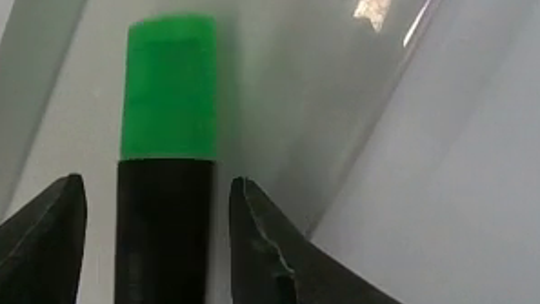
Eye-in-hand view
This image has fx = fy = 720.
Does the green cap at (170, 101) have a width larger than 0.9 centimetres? yes
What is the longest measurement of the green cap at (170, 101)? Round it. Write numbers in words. three centimetres
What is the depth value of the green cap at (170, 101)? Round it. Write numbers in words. fifteen centimetres
